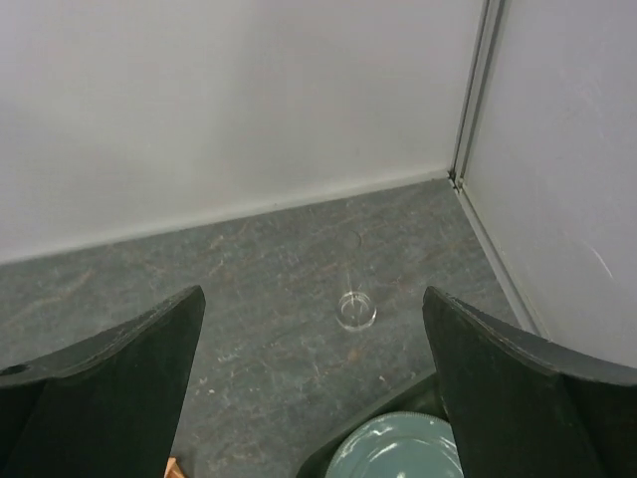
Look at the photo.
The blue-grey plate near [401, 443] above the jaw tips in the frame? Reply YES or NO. NO
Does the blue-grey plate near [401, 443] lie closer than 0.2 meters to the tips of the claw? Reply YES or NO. NO
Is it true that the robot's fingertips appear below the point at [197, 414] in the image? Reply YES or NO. NO
